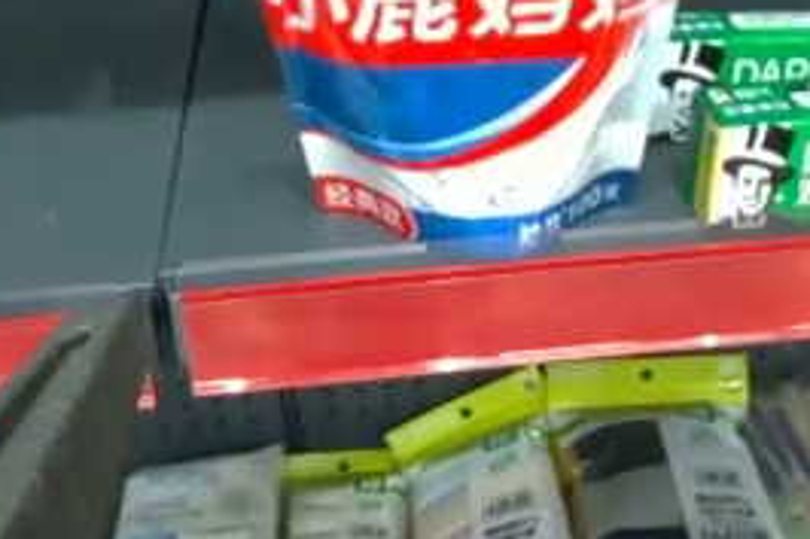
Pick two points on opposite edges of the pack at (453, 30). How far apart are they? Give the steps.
True size ≈ 13.9 cm
Edge pixels: (269, 30), (668, 30)
Size in pixels = 668 − 269 = 399 px
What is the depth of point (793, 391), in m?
0.870
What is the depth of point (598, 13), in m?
0.328
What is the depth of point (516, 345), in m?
0.415
